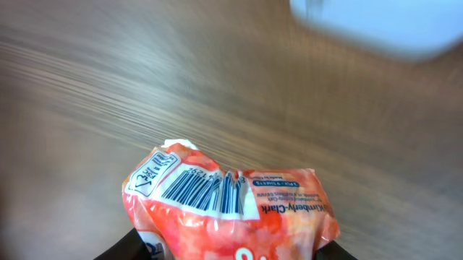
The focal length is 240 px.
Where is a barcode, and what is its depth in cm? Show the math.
Location: (210, 192)
Edges: (169, 186), (240, 194)
Span in the image = sqrt((240 - 169)^2 + (194 - 186)^2) = 71 px
Physical span: about 2.0 cm
Depth = focal length * physical span / span in the image = 240 * 2.0 / 71 = 6.8 cm
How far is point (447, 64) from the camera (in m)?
0.14
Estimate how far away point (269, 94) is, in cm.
16.4
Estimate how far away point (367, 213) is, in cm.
15.4
